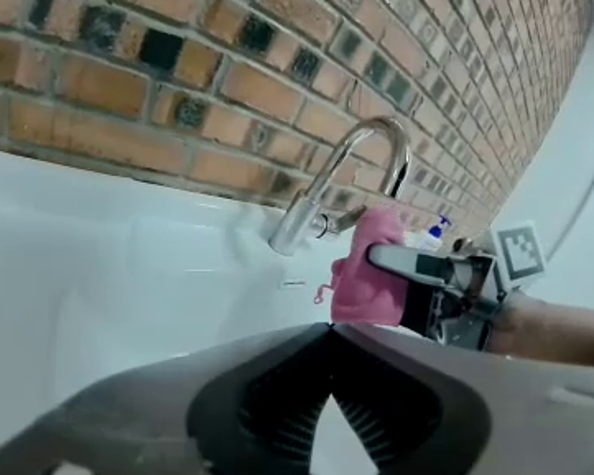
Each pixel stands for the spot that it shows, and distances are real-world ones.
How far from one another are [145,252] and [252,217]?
176 mm

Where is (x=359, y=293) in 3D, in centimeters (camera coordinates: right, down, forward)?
(6.4, 6.0, 25.5)

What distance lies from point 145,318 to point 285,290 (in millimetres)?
192

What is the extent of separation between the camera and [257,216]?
0.418 metres

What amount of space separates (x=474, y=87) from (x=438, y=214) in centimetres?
41.0

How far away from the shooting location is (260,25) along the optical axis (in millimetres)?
239

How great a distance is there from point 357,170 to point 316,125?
0.144m

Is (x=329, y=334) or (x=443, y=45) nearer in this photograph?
(x=329, y=334)

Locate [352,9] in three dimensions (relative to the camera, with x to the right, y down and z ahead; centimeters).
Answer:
(7.6, -32.5, 25.8)

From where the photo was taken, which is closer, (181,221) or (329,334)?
(329,334)

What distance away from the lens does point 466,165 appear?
24.95 inches

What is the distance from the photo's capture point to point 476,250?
0.723 ft

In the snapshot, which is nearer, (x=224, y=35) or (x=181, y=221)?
(x=224, y=35)

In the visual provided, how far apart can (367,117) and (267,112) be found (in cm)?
18.5

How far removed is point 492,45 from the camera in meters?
0.378

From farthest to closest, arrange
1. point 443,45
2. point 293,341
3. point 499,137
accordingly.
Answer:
point 499,137, point 443,45, point 293,341

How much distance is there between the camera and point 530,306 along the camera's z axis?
0.194 m

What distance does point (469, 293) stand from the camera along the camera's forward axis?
21.8 centimetres

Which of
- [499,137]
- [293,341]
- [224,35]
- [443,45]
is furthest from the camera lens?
[499,137]

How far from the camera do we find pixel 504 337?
20.6cm

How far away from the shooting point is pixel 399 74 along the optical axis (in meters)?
0.355

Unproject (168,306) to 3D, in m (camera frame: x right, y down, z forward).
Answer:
(-0.143, 0.080, 0.267)

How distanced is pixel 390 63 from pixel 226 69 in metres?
0.274
